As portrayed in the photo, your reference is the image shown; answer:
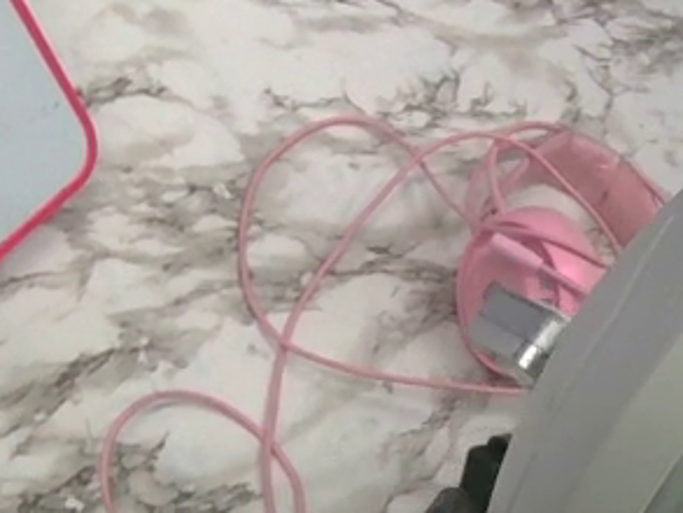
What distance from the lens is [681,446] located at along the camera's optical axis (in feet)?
0.258

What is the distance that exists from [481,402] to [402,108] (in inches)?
8.47

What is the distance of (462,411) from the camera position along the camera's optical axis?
2.034 ft

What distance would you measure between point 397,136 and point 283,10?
0.111 m

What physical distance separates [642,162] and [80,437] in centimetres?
46.9

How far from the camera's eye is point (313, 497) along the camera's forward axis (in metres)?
0.563

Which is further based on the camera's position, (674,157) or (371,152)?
(674,157)

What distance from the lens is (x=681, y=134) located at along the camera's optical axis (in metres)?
0.815

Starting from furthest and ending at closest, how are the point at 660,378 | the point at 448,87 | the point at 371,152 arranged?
the point at 448,87 → the point at 371,152 → the point at 660,378

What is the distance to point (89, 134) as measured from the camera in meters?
0.573

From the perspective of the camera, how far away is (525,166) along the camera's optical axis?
0.722 m

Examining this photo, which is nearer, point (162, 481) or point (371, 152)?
point (162, 481)

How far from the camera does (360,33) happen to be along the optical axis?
737 mm

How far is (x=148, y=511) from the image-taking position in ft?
1.748

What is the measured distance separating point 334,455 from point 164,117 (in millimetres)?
226

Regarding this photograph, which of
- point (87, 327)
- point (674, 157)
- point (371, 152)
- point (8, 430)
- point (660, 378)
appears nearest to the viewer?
point (660, 378)

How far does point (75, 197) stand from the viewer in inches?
23.79

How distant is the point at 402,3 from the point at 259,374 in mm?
318

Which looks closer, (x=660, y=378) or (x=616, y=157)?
(x=660, y=378)

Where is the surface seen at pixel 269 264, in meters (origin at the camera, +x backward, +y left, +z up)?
(-0.625, 0.039, -0.006)

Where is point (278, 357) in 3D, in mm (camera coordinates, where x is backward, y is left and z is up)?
(-596, 33, -59)

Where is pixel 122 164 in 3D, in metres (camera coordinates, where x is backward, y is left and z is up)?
(-0.624, 0.119, 0.050)

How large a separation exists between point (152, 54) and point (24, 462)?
10.47 inches
